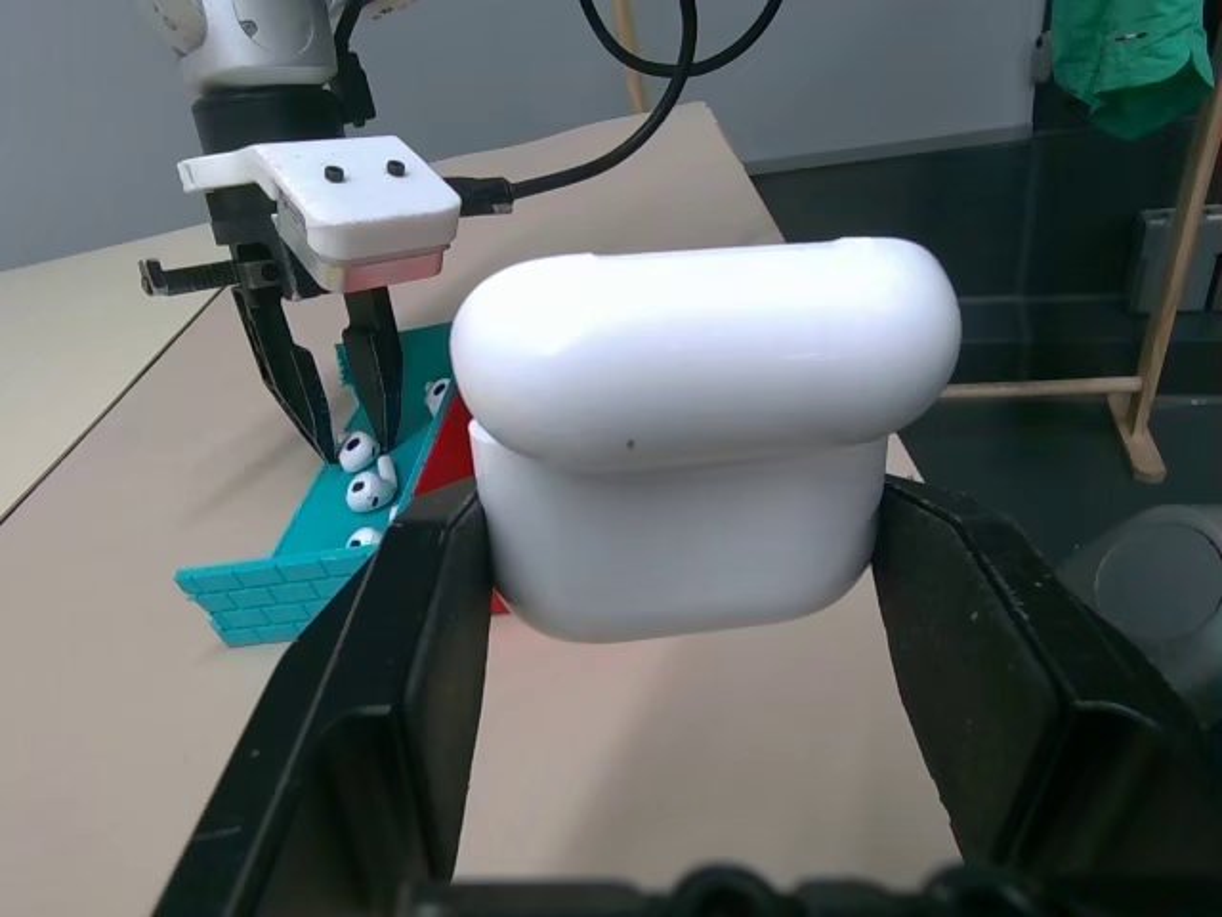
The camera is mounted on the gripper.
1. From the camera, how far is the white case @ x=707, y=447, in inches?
2.9
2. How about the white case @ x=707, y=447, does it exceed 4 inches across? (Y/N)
N
